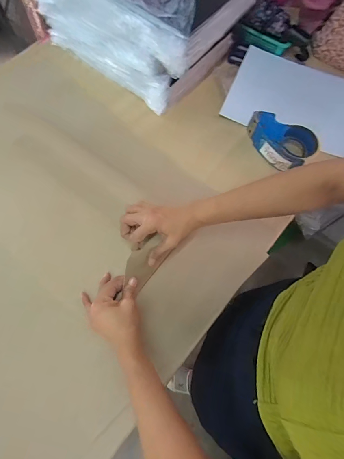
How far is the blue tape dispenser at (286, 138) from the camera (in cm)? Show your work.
Opposite edges: (247, 125), (315, 153)
Real span: about 16.6 cm
Span in pixels = sqrt((315 - 247)^2 + (153 - 125)^2) = 74 px
Focal length: about 290 px
Distance from the camera = focal length * real span / span in pixels = 290 * 16.6 / 74 = 65.1 cm
